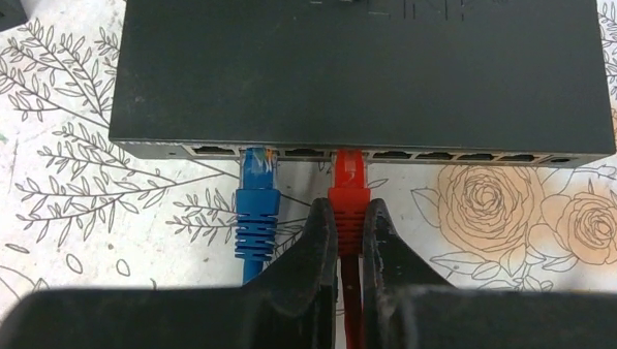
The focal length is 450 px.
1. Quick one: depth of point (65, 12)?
171 millimeters
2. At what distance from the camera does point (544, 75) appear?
138 millimeters
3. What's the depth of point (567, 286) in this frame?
151 millimeters
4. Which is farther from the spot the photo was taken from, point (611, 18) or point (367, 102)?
point (611, 18)
